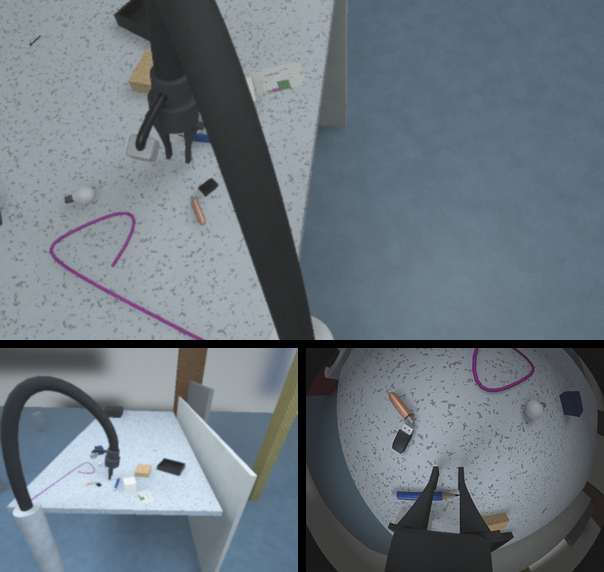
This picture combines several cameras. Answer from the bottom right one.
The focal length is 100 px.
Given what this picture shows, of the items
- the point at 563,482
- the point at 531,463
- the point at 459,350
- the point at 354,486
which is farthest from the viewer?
the point at 354,486

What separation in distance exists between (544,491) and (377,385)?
0.423 meters

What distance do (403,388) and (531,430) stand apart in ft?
0.638

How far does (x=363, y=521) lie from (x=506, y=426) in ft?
8.448

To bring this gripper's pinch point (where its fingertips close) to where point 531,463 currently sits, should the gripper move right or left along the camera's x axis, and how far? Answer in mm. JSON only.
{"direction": "right", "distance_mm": 151}

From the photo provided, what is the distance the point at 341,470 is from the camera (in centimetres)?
74.2

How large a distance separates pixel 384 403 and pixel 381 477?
114 mm

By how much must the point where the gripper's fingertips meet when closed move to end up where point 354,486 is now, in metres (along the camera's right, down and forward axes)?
(-1.382, 0.356, 0.721)

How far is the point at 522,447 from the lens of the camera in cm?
13.6

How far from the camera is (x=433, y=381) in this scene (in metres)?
0.093

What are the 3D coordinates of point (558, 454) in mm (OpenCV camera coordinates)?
(251, -13, 152)

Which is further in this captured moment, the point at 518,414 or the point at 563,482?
the point at 563,482

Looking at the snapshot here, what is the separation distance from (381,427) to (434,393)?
0.083 metres

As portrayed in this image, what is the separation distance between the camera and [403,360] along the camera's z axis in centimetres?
7.3

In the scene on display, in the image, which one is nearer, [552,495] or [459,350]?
[459,350]

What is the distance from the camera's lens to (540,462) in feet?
0.497

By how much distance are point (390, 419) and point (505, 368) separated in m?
0.174

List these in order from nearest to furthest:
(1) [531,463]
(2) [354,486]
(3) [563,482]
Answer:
(1) [531,463], (3) [563,482], (2) [354,486]

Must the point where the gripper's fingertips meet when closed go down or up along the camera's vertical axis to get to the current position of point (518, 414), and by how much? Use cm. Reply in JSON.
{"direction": "up", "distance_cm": 7.9}

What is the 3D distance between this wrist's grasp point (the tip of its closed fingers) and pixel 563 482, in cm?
41.9

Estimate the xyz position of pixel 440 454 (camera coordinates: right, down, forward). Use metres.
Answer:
(-0.019, -0.007, 0.128)

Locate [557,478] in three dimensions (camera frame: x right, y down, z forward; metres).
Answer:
(0.304, 0.055, 0.184)

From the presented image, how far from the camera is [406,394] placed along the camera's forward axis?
0.312 feet

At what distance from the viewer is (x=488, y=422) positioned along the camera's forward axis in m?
0.118

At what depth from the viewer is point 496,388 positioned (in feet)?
0.318

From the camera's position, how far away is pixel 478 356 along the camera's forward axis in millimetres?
81
